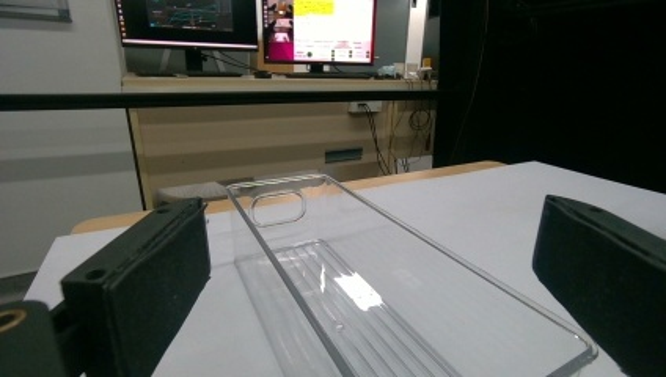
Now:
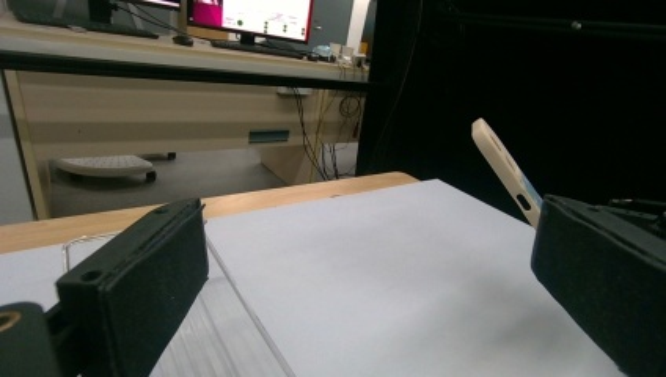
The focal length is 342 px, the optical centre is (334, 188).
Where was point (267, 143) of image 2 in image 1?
[342, 162]
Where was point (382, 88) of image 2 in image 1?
[453, 94]
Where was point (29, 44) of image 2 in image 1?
[147, 91]
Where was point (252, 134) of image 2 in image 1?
[327, 154]
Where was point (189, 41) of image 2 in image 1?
[268, 74]
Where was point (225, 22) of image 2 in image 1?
[296, 56]
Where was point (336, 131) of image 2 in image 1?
[408, 145]
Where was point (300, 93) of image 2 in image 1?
[371, 110]
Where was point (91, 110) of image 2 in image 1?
[192, 142]
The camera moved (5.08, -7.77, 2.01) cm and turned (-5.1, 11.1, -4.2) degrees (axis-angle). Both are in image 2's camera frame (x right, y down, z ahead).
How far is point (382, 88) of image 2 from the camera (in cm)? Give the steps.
In image 1: (453, 94)
Lens distortion: small
With the camera's turn undone = (453, 94) rotated by (5.1, -11.1, 4.2) degrees = (392, 72)
Disparity in y = 72 − 88 = -16 px
Pixels from centre = 72 − 188 = -116 px
Depth = (focal length × move down − pixels from centre × move ahead) ÷ disparity = (342 × (-7.77) − (-116) × 2.01) ÷ (-16) = (-2657.34 − (-233.16)) ÷ (-16) = -2424.18 ÷ (-16) = 151.5 cm
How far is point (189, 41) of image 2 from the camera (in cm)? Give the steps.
In image 1: (268, 74)
Lens distortion: small
With the camera's turn undone = (268, 74) rotated by (5.1, -11.1, 4.2) degrees = (203, 24)
Disparity in y = 24 − 41 = -17 px
Pixels from centre = 24 − 188 = -164 px
Depth = (focal length × move down − pixels from centre × move ahead) ÷ disparity = (342 × (-7.77) − (-164) × 2.01) ÷ (-17) = (-2657.34 − (-329.64)) ÷ (-17) = -2327.7 ÷ (-17) = 136.9 cm
